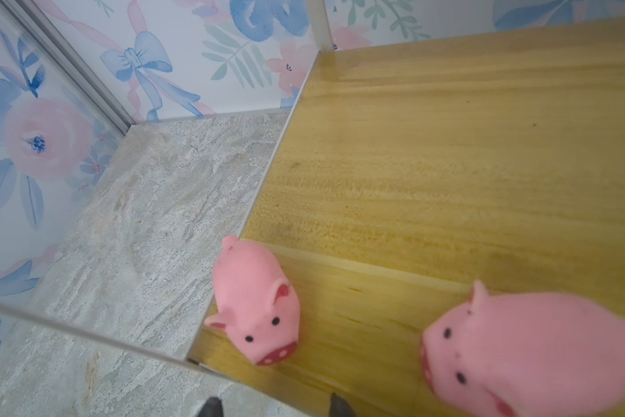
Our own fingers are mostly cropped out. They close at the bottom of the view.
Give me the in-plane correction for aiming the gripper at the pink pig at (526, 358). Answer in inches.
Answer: Right 2.4 inches, up 1.3 inches
